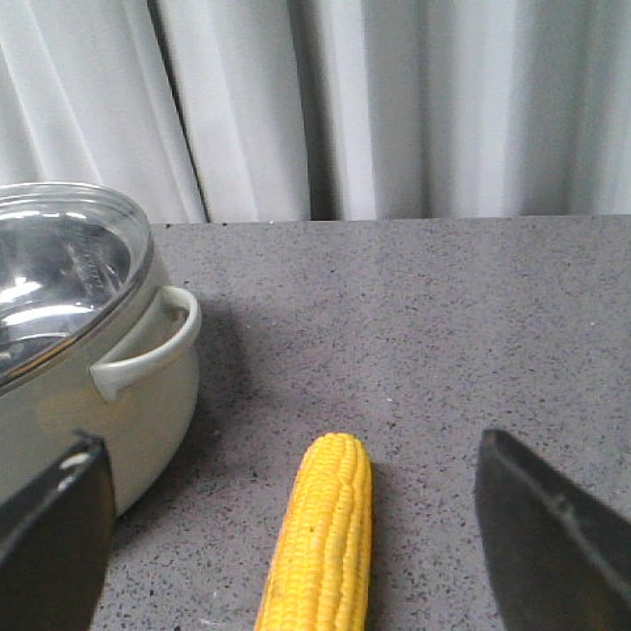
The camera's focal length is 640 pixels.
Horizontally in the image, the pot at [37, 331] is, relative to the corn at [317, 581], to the left.
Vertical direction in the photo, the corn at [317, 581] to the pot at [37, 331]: up.
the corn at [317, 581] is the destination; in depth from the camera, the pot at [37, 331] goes closer
